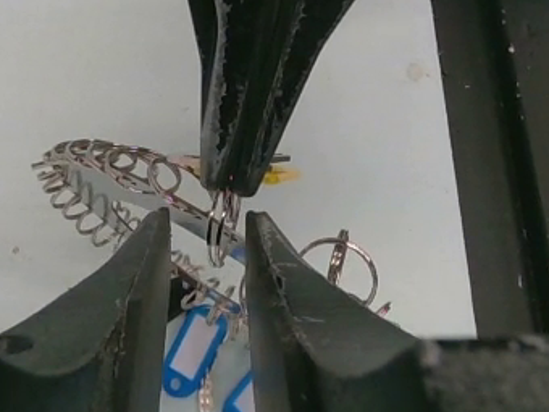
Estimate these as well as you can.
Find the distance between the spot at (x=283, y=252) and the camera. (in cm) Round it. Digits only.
12
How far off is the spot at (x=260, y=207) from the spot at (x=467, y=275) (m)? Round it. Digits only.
0.12
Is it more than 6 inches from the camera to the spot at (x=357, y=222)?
yes
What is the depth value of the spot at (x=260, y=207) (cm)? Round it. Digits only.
36
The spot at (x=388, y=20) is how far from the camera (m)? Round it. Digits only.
0.40
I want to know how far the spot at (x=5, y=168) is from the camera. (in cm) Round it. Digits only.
37
